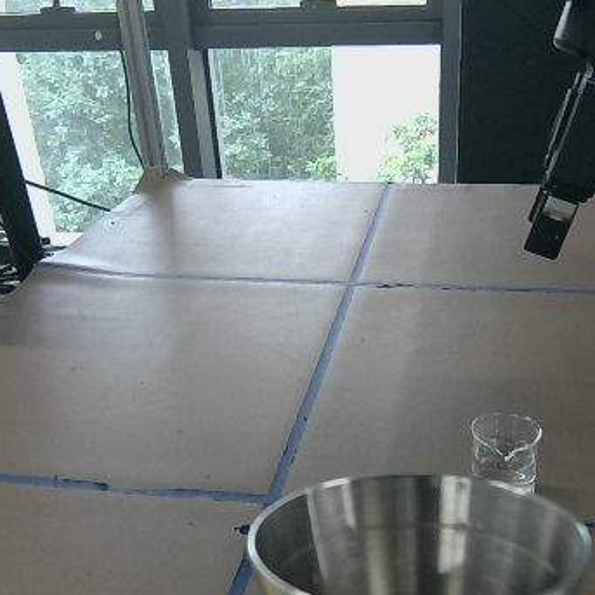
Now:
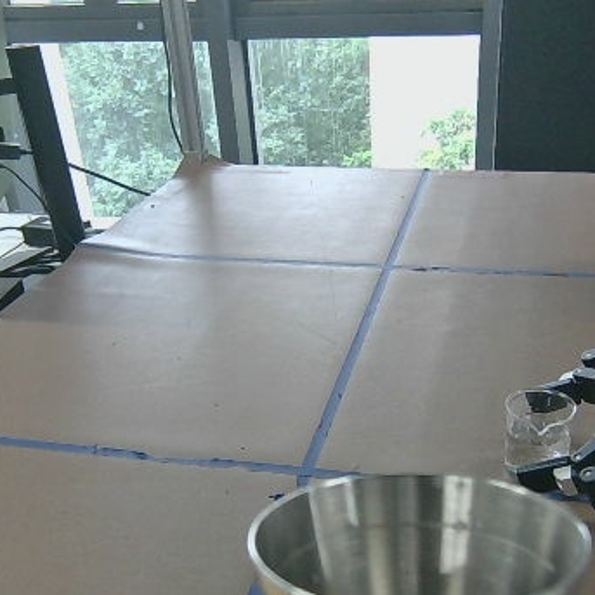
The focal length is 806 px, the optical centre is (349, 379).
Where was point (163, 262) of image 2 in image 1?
[125, 281]
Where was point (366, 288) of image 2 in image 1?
[331, 306]
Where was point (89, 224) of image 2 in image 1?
[48, 241]
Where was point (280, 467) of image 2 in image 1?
[246, 496]
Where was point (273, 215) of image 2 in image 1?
[235, 231]
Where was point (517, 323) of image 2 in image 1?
[482, 340]
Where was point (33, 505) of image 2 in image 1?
out of view
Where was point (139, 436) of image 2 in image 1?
[101, 465]
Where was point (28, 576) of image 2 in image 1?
out of view
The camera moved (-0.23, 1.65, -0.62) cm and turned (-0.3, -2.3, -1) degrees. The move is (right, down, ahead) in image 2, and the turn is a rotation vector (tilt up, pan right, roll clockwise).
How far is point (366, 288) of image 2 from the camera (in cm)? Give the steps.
Same point in image 1: (331, 306)
Lens distortion: small
Without the rotation = (331, 306) rotated by (0.3, 2.3, 1) degrees = (365, 302)
Shift in y = 302 - 288 = 14 px
Pixels from centre = 302 - 379 = -77 px
Depth = (focal length * move down - pixels from centre * move ahead) / shift = (806 * 1.65 - (-77) * (-0.62)) / 14 = (1329.9 - 47.74) / 14 = 1282.16 / 14 = 91.6 cm
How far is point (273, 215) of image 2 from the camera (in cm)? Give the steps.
Same point in image 1: (235, 231)
Lens distortion: small
Without the rotation = (235, 231) rotated by (0.3, 2.3, 1) degrees = (270, 226)
Shift in y = 226 - 215 = 11 px
Pixels from centre = 226 - 379 = -153 px
Depth = (focal length * move down - pixels from centre * move ahead) / shift = (806 * 1.65 - (-153) * (-0.62)) / 11 = (1329.9 - 94.86) / 11 = 1235.04 / 11 = 112.3 cm
